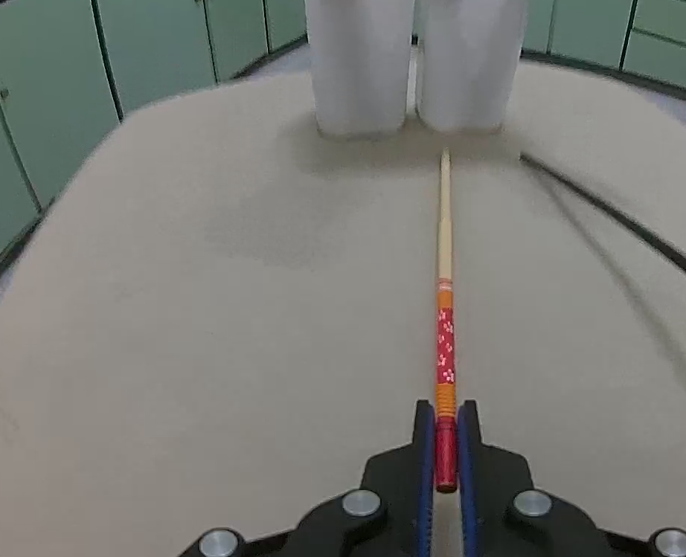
Of the spot at pixel 526,53 and the spot at pixel 592,195, which has the smaller depth? Use a full sentence. -> Between the spot at pixel 526,53 and the spot at pixel 592,195, the one more in the foreground is the spot at pixel 592,195.
Between the spot at pixel 401,47 and the spot at pixel 229,399, which is nearer the lens? Use a full sentence. -> Comparing how far the spot at pixel 229,399 and the spot at pixel 401,47 are from the camera, the nearer is the spot at pixel 229,399.
Looking at this photo, what's the depth of the spot at pixel 169,61? Use a full sentence. -> The spot at pixel 169,61 lies at roughly 152.8 cm from the camera.
What's the camera depth reading for the spot at pixel 678,102? Use a full sentence. -> The spot at pixel 678,102 has a depth from the camera of 162.2 cm.
Please report the distance between the lens and the spot at pixel 425,134. Use a full sentence. -> The distance from the camera to the spot at pixel 425,134 is 31.3 cm.
Compute the norm of the vector from the spot at pixel 678,102 to the spot at pixel 229,399. Use a full sentence. -> The actual distance between the spot at pixel 678,102 and the spot at pixel 229,399 is close to 233.3 cm.
What is the Euclidean distance between the spot at pixel 169,61 and the spot at pixel 401,47? Use a full sentence. -> The Euclidean distance from the spot at pixel 169,61 to the spot at pixel 401,47 measures 160.6 cm.
What is the direct line distance between the spot at pixel 592,195 and the spot at pixel 526,53? Use a full sentence. -> The Euclidean distance from the spot at pixel 592,195 to the spot at pixel 526,53 measures 212.3 cm.
